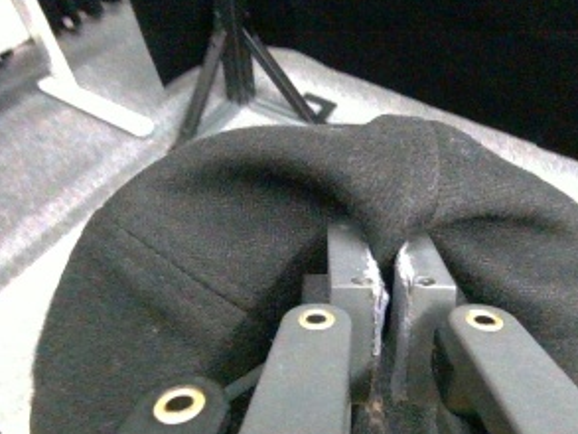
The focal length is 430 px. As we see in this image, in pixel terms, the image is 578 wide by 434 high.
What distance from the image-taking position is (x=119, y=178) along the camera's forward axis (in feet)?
4.703

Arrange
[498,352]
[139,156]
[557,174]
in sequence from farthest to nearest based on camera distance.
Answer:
[139,156], [557,174], [498,352]

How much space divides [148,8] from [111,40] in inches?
29.01

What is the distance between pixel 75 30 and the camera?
1.968 meters

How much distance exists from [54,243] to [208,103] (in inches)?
28.67

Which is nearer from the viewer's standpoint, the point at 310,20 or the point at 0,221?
the point at 0,221

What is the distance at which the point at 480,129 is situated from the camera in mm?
1404

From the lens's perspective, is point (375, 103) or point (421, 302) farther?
point (375, 103)

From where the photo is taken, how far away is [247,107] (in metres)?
1.660

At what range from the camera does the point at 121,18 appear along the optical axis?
2029 millimetres

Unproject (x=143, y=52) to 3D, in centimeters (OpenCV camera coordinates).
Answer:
(-60.2, -68.8, 187.0)

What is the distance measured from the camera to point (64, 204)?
1369 millimetres

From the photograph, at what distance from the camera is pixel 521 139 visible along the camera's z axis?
1349mm

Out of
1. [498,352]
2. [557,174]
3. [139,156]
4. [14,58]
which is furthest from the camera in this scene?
[14,58]

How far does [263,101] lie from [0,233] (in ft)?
3.106

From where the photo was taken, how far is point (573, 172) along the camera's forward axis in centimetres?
129.5

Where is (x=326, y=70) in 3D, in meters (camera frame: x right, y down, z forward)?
(0.159, -0.607, 1.770)

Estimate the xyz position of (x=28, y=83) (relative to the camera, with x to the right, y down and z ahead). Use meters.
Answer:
(-0.973, -0.502, 1.729)

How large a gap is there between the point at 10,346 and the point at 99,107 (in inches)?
33.86

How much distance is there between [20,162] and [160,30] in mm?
625

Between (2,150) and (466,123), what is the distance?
155.2 cm

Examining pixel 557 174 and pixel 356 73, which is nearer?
pixel 557 174

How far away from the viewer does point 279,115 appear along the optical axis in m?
1.623
